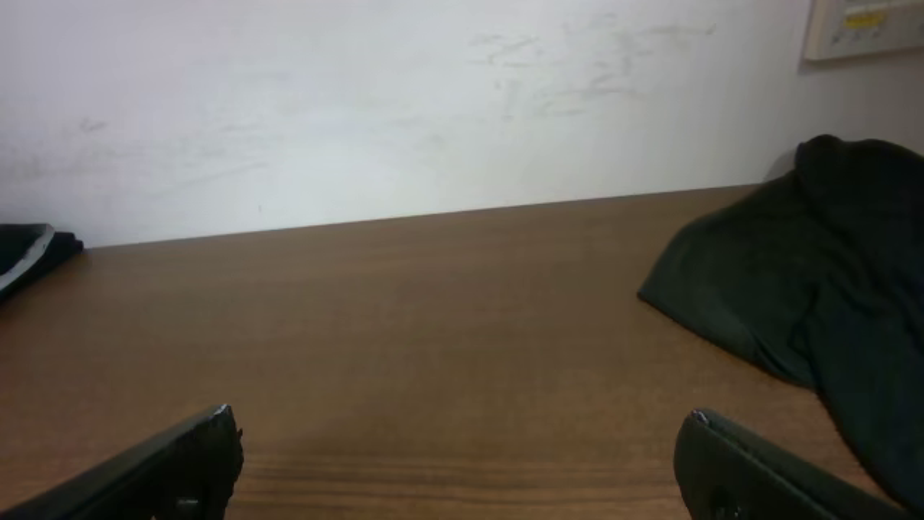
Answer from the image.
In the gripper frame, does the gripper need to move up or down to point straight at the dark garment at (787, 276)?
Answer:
down
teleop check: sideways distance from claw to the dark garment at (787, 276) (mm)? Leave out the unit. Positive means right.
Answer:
281
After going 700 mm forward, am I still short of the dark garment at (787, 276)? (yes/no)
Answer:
No.
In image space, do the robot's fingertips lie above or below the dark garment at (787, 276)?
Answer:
Below.
